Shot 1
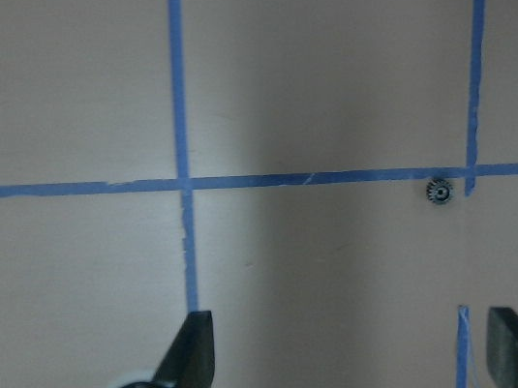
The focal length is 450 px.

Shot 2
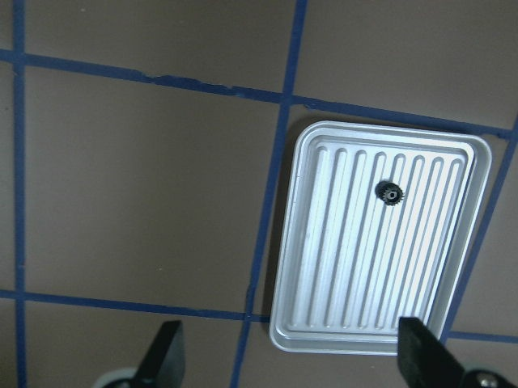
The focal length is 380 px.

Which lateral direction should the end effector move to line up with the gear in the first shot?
Right.
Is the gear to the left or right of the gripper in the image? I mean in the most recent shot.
Right.
